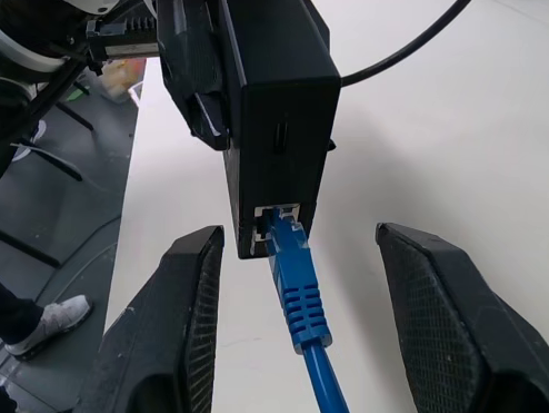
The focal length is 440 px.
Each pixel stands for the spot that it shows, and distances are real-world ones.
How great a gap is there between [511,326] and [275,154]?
0.06 meters

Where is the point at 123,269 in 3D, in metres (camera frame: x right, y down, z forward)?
(-0.104, 0.044, 0.299)

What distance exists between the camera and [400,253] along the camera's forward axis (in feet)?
0.29

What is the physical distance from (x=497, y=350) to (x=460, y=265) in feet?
0.06

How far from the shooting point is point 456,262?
0.245 ft

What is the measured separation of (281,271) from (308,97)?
42mm

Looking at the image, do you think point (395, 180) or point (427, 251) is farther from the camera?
point (395, 180)

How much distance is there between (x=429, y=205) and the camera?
0.859 ft

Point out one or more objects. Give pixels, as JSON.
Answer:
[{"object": "blue Ethernet cable", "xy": [303, 311]}]

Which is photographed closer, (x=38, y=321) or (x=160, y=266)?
(x=160, y=266)

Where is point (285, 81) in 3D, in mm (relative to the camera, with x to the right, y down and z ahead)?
(2, -27, 93)

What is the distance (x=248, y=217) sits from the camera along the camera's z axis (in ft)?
0.40

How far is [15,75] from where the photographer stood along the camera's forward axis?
227 millimetres

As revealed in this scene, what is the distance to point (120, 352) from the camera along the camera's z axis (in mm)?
60

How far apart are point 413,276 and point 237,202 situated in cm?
5.7

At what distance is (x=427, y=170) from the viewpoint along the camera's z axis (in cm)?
28.2

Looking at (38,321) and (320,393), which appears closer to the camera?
(320,393)

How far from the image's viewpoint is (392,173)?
289 mm
